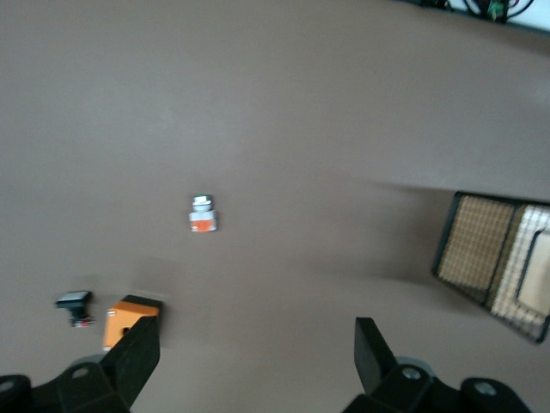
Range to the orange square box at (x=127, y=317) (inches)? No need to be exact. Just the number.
22
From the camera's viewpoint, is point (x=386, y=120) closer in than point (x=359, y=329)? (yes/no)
no
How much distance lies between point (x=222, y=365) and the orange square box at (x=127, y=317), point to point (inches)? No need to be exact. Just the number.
8
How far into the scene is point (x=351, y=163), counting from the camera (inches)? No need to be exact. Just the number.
23
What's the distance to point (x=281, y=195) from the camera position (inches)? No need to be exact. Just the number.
23
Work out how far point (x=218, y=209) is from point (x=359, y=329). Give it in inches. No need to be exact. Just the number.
19
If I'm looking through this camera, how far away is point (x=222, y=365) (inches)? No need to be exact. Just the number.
25
